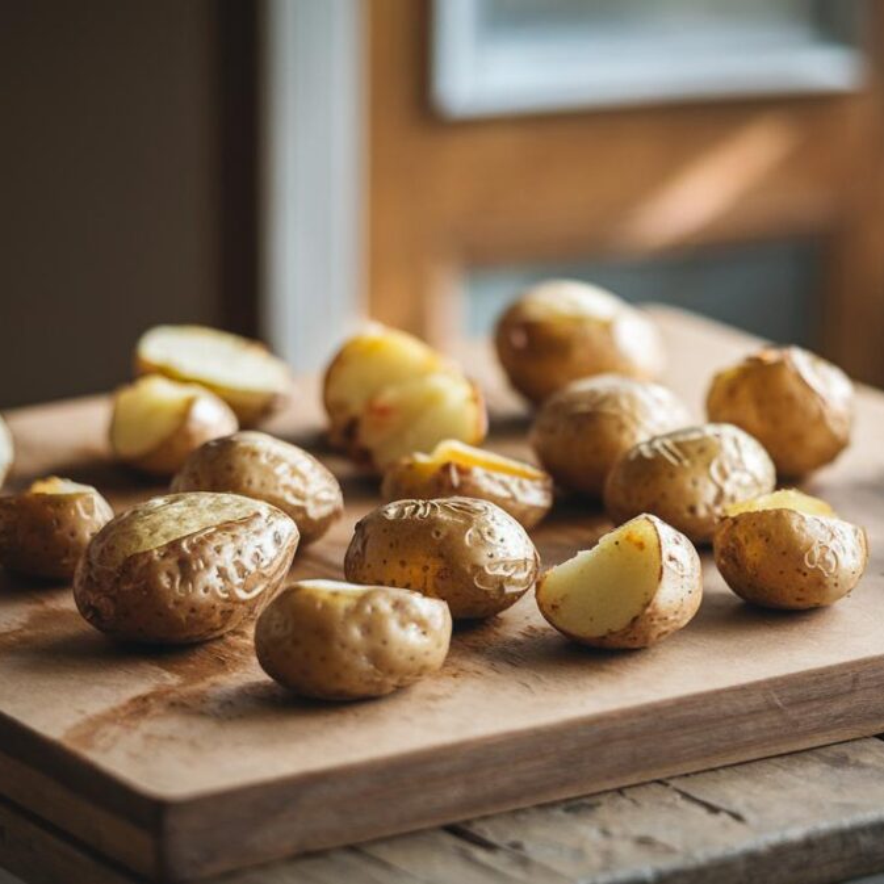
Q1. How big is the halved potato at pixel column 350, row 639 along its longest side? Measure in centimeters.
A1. approx. 5.7 cm

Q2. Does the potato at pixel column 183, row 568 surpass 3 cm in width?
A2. yes

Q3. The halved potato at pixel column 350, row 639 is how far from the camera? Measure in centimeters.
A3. approx. 92.0 cm

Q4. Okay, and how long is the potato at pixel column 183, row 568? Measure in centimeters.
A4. approx. 7.1 cm

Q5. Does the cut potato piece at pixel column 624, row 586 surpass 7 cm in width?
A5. no

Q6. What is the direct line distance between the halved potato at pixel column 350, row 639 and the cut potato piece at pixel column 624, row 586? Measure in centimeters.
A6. approx. 9.4 cm

